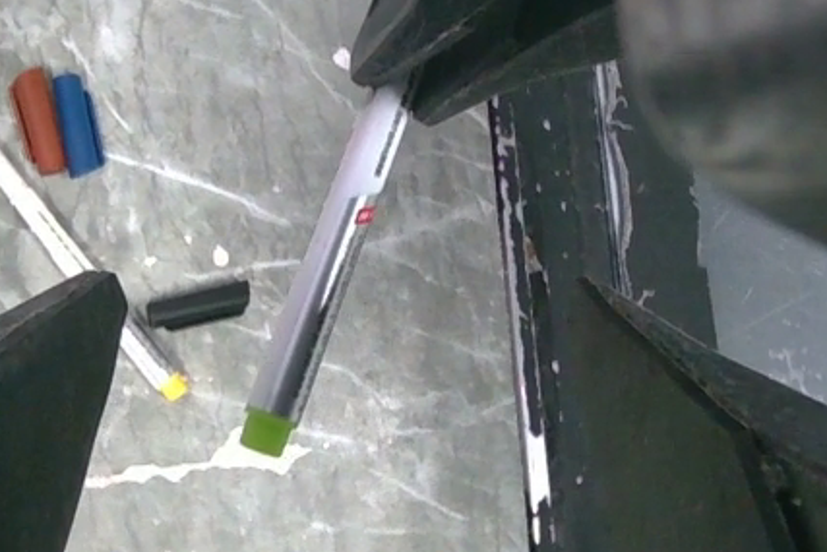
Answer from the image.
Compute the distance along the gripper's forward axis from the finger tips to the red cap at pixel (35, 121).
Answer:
Roughly 0.142 m
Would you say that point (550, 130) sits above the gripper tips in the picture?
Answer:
Yes
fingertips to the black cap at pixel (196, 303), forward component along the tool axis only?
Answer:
Roughly 0.095 m
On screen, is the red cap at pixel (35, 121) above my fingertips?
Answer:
Yes
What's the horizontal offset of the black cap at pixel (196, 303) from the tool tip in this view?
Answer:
0.069 m to the left
